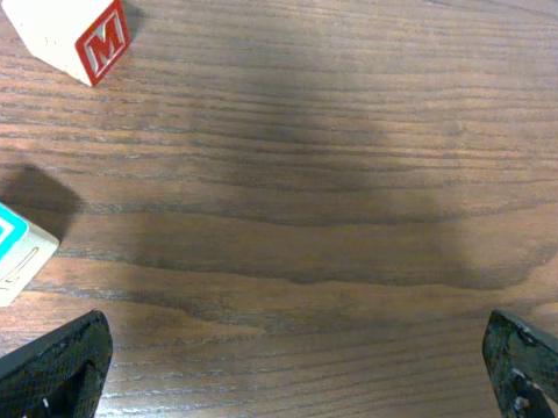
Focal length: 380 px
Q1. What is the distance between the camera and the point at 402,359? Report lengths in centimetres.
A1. I'd estimate 16.7 cm.

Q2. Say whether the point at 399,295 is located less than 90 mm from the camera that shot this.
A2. No.

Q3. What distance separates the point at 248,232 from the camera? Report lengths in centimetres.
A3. Depth: 16.9 cm.

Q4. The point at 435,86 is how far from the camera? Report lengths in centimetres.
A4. Approximately 21.5 cm.

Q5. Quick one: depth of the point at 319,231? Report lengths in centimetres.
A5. I'd say 17.6 cm.

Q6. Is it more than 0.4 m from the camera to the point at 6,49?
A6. No.

